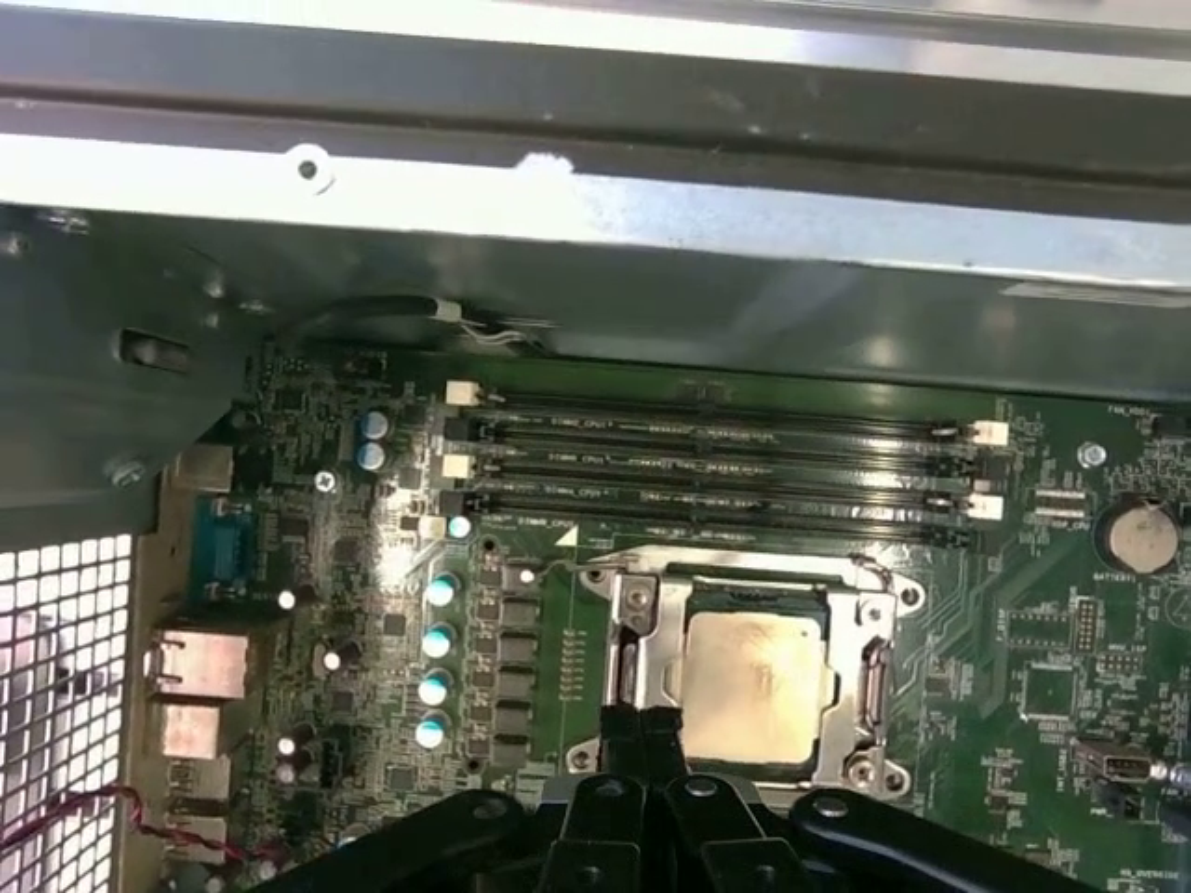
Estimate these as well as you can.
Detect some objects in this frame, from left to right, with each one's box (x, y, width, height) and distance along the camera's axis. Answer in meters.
1. red cable: [0, 785, 275, 76], 0.163 m
2. green motherboard: [190, 344, 1001, 547], 0.219 m
3. cylindrical capacitor: [275, 722, 39, 35], 0.212 m
4. cylindrical capacitor: [275, 748, 38, 37], 0.209 m
5. cylindrical capacitor: [275, 584, 43, 28], 0.219 m
6. black cable: [279, 294, 160, 48], 0.162 m
7. cylindrical capacitor: [322, 640, 41, 32], 0.216 m
8. cylindrical capacitor: [355, 441, 32, 32], 0.211 m
9. cylindrical capacitor: [359, 409, 32, 32], 0.212 m
10. cylindrical capacitor: [415, 711, 33, 39], 0.211 m
11. cylindrical capacitor: [419, 668, 33, 39], 0.211 m
12. cylindrical capacitor: [421, 623, 35, 37], 0.211 m
13. cylindrical capacitor: [424, 573, 36, 35], 0.212 m
14. black RAM slot: [489, 424, 484, 60], 0.218 m
15. black RAM slot: [499, 394, 467, 49], 0.218 m

